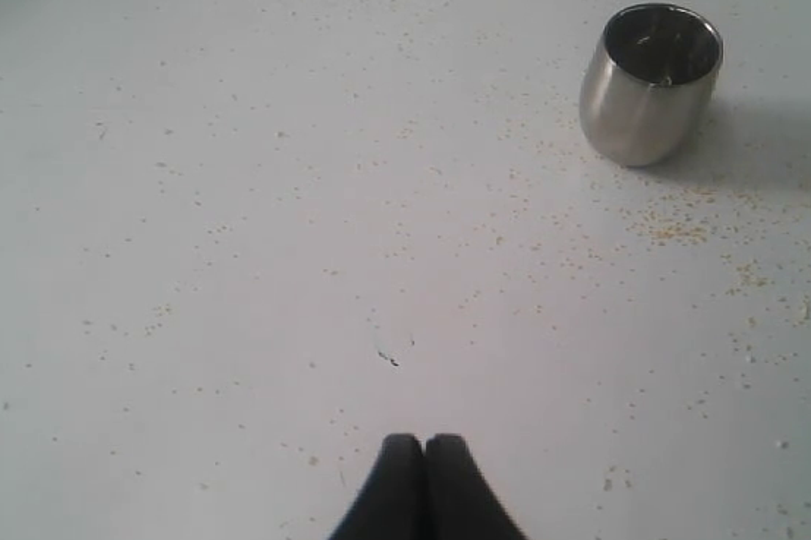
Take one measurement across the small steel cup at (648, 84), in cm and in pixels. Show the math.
Actual size ≈ 6.9 cm
Edges: (591, 61), (705, 108)
Size in the image = √((705 − 591)² + (108 − 61)²) = 123 px
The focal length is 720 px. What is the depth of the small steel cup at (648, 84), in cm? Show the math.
Depth = focal length × actual size ÷ size in the image = 720 × 6.9 ÷ 123 = 40.4 cm
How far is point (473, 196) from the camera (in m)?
0.453
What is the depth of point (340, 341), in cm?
40.6
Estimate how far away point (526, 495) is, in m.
0.361
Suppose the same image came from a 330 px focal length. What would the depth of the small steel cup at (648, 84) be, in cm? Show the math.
Depth = focal length × actual size ÷ size in the image = 330 × 6.9 ÷ 123 = 18.5 cm
